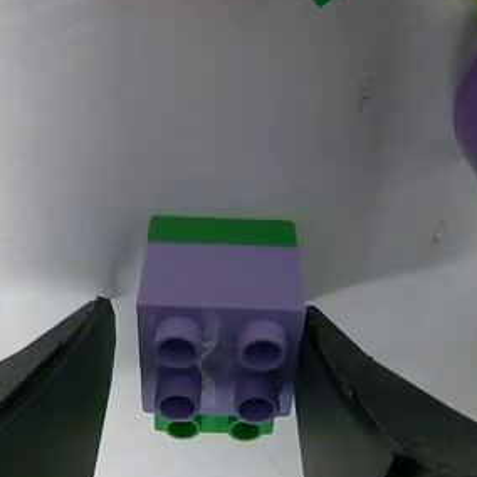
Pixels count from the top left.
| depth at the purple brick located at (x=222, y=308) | 12.4 centimeters. |
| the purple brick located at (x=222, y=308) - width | 3.1 centimeters. |
